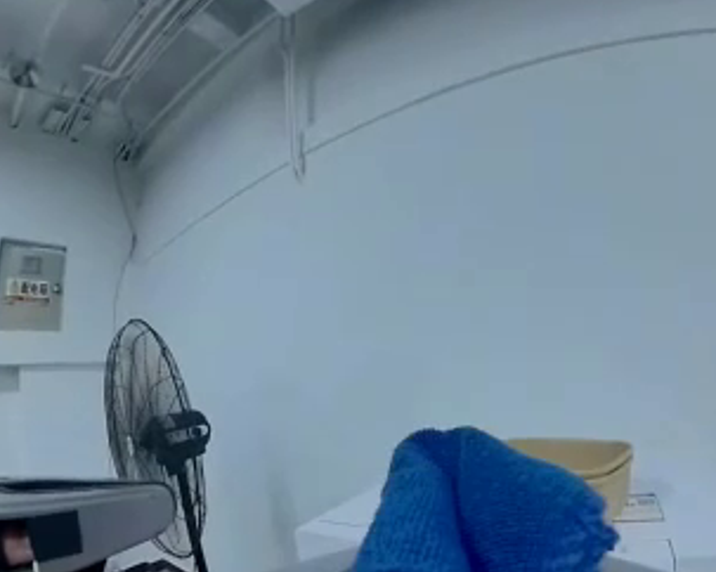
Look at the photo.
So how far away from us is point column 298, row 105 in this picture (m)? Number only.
1.84
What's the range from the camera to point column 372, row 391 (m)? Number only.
1.22
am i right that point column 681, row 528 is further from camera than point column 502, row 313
No
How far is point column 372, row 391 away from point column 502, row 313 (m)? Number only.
0.53
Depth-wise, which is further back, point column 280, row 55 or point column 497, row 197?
point column 280, row 55
